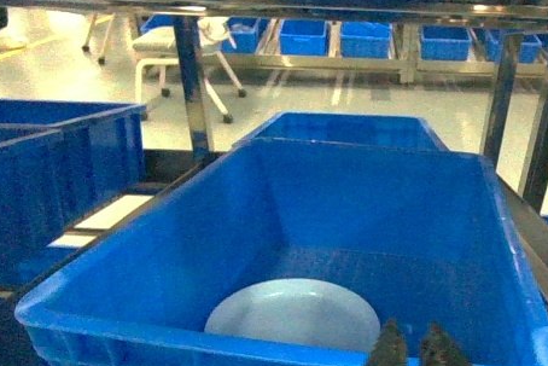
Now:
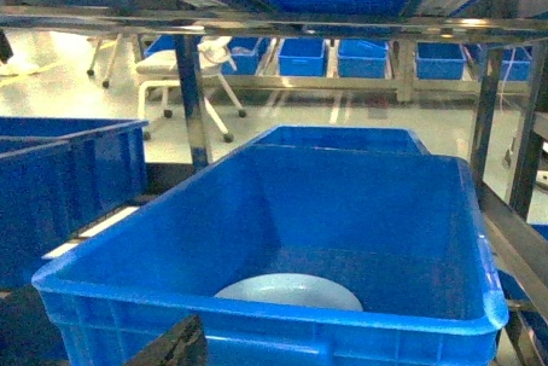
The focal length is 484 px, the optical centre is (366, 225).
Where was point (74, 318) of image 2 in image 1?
[65, 354]
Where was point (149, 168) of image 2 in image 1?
[147, 155]
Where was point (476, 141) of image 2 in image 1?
[489, 129]
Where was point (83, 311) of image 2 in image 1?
[75, 347]
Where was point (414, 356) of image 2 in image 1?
out of view
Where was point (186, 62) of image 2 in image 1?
[186, 44]
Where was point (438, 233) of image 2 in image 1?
[455, 234]
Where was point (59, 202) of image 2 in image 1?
[53, 194]
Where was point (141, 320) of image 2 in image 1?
[142, 361]
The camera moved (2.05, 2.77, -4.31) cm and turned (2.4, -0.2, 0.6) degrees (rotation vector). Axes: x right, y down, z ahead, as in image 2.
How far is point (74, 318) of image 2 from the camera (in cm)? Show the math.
In image 1: (65, 354)
Lens distortion: small
Corrected for the turn = (65, 354) rotated by (-2.4, 0.2, -0.6) degrees = (65, 379)
Disparity in y = 379 - 318 = 61 px
Pixels from centre = 379 - 225 = 154 px
Depth = (focal length * move down - pixels from centre * move ahead) / disparity = (484 * 2.77 - 154 * (-4.31)) / 61 = (1340.68 - (-663.74)) / 61 = 2004.42 / 61 = 32.9 cm
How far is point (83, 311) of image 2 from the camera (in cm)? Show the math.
In image 1: (75, 347)
Lens distortion: small
Corrected for the turn = (75, 347) rotated by (-2.4, 0.2, -0.6) degrees = (75, 372)
Disparity in y = 372 - 311 = 61 px
Pixels from centre = 372 - 225 = 147 px
Depth = (focal length * move down - pixels from centre * move ahead) / disparity = (484 * 2.77 - 147 * (-4.31)) / 61 = (1340.68 - (-633.57)) / 61 = 1974.25 / 61 = 32.4 cm
